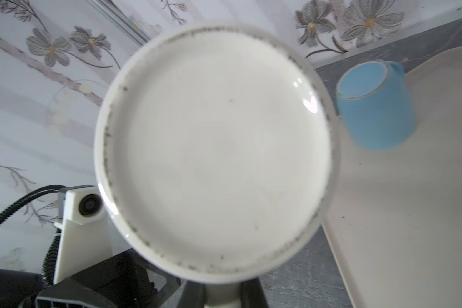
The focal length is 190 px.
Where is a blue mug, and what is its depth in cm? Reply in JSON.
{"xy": [375, 105], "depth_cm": 22.6}
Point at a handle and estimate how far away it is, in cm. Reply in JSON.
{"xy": [397, 67], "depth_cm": 22.6}
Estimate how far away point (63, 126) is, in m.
0.58
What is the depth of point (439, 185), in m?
0.22
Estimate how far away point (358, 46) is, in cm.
41.9
